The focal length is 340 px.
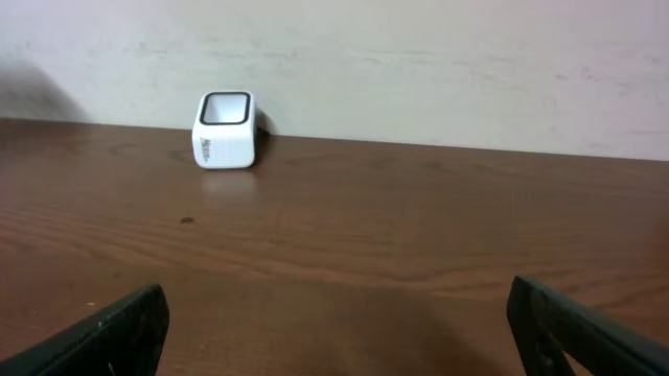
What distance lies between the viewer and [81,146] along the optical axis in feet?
1.858

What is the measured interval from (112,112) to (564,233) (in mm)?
763

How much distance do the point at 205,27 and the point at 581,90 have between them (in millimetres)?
604

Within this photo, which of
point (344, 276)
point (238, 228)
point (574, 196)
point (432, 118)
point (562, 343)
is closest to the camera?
point (562, 343)

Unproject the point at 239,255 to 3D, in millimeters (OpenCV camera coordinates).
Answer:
(-94, 71, 349)

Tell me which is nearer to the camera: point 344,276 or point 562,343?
point 562,343

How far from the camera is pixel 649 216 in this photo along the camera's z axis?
1.379ft

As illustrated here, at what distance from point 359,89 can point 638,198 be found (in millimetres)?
425

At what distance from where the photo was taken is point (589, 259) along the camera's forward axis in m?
0.352

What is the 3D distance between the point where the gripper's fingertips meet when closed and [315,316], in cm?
20.5

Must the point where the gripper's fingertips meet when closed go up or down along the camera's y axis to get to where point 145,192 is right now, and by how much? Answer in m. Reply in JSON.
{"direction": "up", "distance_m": 0.027}

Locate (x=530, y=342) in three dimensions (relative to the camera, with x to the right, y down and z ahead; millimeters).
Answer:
(51, 40, 87)

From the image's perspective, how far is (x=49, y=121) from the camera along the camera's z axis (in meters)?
0.662

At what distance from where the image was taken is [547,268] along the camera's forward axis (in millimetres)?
338

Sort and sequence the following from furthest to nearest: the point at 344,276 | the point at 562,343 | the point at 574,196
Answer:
1. the point at 574,196
2. the point at 344,276
3. the point at 562,343

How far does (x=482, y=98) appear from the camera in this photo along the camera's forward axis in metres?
0.547

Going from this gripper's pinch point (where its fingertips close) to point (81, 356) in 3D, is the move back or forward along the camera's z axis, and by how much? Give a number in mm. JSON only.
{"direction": "back", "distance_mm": 31}

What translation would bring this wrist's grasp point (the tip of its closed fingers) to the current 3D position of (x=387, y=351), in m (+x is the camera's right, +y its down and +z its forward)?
(0.043, 0.092, 0.164)

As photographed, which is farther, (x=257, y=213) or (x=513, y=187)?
(x=513, y=187)

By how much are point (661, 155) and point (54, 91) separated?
1.083 m

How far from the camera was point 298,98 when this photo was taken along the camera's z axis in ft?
1.916

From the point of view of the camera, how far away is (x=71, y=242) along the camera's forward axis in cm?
36.1

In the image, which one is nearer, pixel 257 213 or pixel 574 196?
pixel 257 213

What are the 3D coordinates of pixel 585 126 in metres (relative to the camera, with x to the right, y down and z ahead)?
(0.418, -0.098, 0.551)

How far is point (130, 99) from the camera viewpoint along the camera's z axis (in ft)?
2.054

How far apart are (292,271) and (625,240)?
0.374 metres

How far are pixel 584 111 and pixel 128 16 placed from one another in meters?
0.757
